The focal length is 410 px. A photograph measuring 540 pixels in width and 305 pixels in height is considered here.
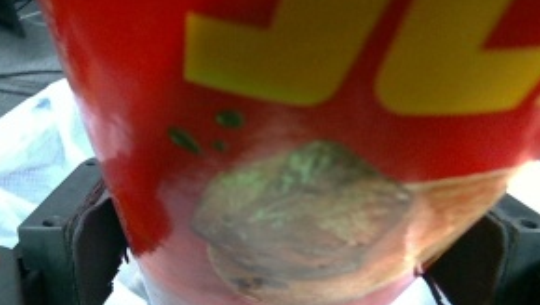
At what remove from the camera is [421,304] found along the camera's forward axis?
1.467ft

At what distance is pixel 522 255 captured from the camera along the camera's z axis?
7.7 cm

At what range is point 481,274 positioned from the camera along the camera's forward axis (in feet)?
0.27

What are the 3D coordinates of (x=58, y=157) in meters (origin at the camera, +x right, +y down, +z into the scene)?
(-0.122, 0.003, 0.222)

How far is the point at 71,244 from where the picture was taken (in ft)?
0.23

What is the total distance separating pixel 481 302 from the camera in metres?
0.08

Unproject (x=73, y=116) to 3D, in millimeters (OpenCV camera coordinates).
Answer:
(-112, -21, 221)

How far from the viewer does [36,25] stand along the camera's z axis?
1.63 metres

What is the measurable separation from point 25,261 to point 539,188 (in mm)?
652

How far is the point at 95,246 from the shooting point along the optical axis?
0.254 feet

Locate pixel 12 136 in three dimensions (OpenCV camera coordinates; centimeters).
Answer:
(-13.1, -0.8, 19.3)

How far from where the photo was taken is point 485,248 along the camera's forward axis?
3.20 inches

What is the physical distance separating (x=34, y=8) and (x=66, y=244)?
202.9 centimetres

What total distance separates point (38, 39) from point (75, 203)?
5.944 ft

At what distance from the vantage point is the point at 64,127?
0.22 meters
